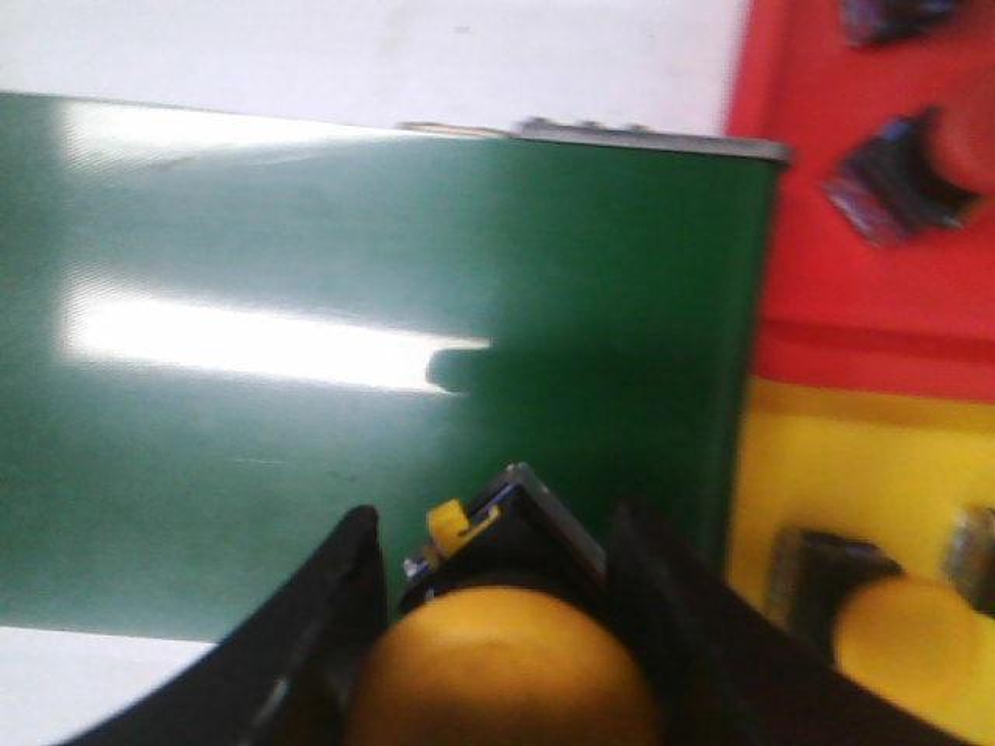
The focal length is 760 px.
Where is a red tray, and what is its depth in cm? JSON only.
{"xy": [812, 268], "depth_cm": 28.0}
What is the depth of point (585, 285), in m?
0.215
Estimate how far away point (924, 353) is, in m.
0.256
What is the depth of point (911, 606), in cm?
20.7
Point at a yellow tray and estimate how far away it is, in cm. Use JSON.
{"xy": [826, 467], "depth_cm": 27.9}
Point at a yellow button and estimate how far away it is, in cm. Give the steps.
Location: (501, 669)
Opposite edges: (366, 665), (635, 665)
Size in the image = 635 - 366 = 269 px
True size ~ 3.0 cm
Distance from the camera = focal length * true size / size in the image = 760 * 3.0 / 269 = 8.5 cm
